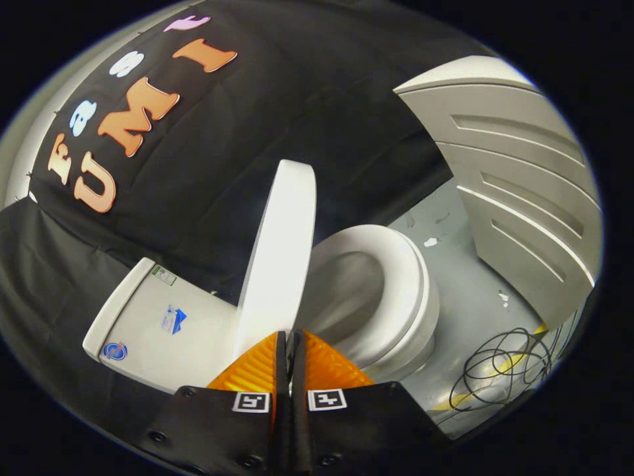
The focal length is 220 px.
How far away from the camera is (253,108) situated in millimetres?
702

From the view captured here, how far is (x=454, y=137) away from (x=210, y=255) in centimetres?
116.3

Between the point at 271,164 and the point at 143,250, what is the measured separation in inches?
36.80

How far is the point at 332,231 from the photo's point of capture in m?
1.08

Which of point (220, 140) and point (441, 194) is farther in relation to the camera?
point (441, 194)

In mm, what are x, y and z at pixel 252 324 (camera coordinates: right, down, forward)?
(-43, 68, 132)

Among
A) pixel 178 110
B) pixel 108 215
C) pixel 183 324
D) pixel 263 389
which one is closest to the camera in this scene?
pixel 263 389

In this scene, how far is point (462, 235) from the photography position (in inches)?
27.59

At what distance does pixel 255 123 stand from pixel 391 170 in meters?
0.66

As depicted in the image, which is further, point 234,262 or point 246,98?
point 234,262

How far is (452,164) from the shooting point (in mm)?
356

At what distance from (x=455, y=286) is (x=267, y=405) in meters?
0.73

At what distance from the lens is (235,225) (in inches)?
38.52

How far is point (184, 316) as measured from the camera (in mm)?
424

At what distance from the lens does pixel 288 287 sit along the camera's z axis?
140 mm

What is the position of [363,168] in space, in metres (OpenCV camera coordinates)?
(0.220, -0.362, 0.935)

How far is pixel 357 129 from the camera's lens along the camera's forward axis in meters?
0.83
